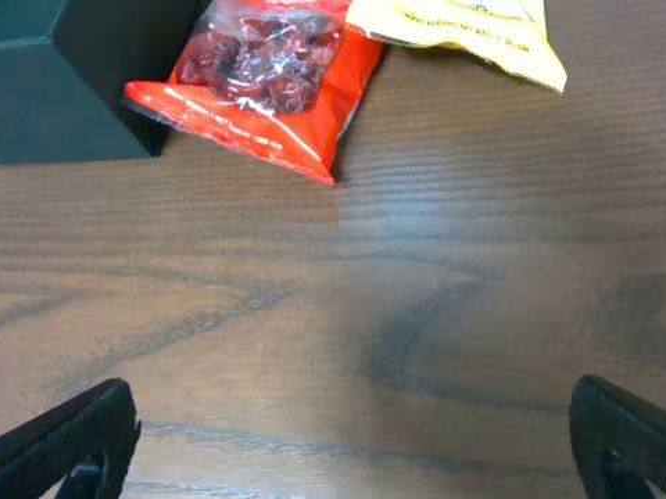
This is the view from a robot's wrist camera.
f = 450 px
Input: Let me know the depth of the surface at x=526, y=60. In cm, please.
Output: 21.2
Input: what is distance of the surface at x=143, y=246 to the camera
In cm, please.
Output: 22.6
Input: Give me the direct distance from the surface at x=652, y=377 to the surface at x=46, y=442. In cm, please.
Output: 18.5
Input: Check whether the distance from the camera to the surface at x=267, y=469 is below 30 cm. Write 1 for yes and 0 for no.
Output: 1
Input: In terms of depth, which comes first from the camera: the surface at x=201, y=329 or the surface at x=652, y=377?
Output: surface at x=652, y=377
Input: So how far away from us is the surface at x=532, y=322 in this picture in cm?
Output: 17.6
